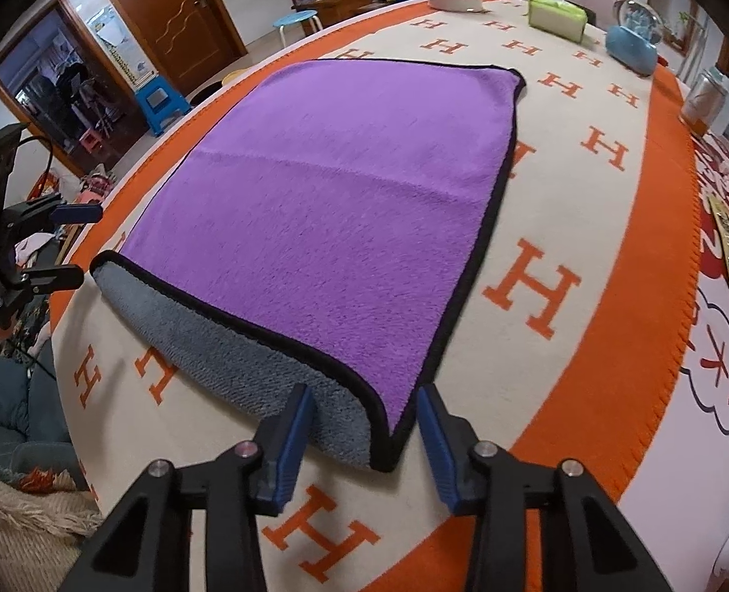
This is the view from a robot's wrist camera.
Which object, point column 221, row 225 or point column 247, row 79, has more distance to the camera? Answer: point column 247, row 79
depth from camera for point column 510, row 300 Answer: approximately 14.6 cm
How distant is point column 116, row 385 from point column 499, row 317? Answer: approximately 27.2 cm
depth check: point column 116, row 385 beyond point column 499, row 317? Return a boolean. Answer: true
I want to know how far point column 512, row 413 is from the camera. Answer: approximately 12.5 cm
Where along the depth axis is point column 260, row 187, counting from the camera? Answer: approximately 20.5 cm
